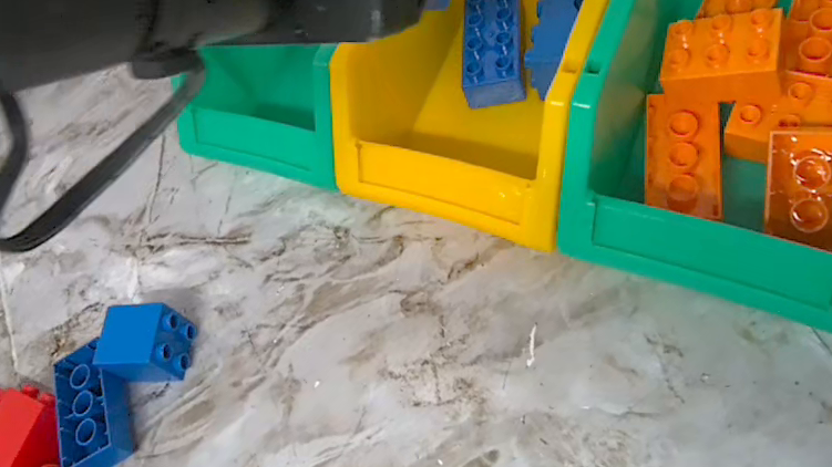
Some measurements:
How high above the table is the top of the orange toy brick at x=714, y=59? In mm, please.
49
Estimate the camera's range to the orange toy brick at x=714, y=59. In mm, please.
329
